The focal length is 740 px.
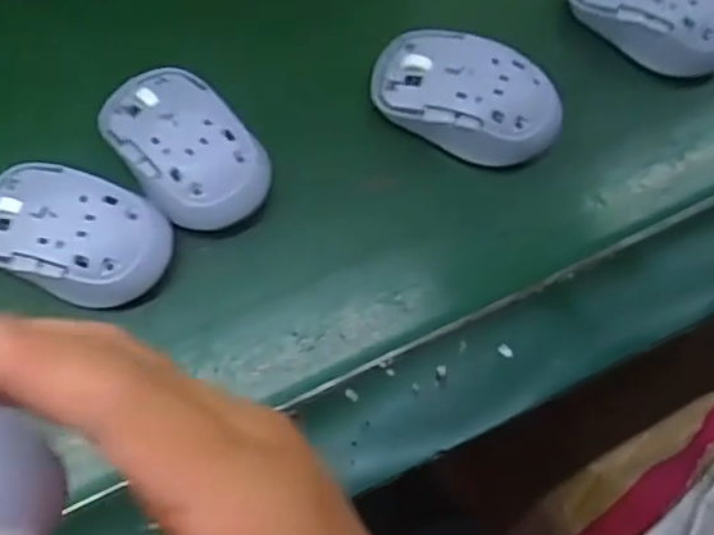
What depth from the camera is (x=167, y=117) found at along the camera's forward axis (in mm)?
370

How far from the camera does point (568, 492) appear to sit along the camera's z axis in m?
0.622

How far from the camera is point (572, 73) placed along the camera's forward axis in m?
0.440

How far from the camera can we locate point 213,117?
373 mm

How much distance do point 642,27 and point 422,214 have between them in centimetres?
15.7

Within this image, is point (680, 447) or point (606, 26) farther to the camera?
point (680, 447)

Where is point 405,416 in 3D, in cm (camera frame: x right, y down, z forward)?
(2.4, 7.2, 35.9)

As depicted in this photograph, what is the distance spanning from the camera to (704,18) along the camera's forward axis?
0.404m

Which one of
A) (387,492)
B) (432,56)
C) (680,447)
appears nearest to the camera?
(432,56)

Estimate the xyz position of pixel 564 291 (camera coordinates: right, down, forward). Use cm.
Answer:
(10.7, 1.2, 38.4)

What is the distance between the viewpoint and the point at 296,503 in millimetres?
157

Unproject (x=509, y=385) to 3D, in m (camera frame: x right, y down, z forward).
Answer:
(0.075, 0.058, 0.366)

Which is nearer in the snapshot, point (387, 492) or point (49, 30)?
point (49, 30)

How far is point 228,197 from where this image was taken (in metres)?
0.368

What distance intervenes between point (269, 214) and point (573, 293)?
0.167 metres

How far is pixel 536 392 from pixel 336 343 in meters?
0.101

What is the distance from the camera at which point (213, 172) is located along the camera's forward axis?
36.5 cm

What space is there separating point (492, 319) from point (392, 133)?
0.116 meters

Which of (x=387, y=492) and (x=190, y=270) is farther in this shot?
(x=387, y=492)

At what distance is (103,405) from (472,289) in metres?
0.266

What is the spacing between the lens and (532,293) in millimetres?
386

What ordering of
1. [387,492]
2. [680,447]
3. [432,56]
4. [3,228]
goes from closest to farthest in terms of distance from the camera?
[3,228], [432,56], [680,447], [387,492]

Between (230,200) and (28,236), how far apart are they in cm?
9.9
